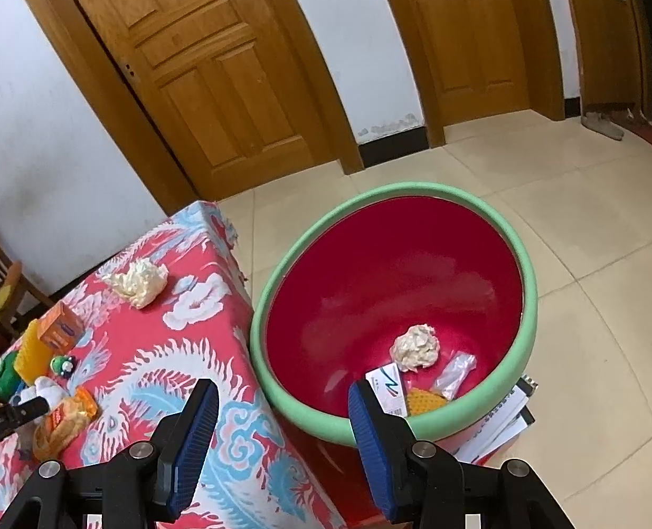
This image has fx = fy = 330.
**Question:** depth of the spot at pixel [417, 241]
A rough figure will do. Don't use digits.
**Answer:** Thirty-five centimetres

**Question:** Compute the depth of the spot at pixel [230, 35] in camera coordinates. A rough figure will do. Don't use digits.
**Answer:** One hundred twenty centimetres

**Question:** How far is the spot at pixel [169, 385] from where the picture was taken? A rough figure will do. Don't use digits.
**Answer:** Twenty-one centimetres

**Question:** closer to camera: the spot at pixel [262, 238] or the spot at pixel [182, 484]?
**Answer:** The spot at pixel [182, 484]

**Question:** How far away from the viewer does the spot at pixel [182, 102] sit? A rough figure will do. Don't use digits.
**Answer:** One hundred thirty-nine centimetres

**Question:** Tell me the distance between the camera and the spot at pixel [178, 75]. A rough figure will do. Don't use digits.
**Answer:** One hundred twenty-nine centimetres

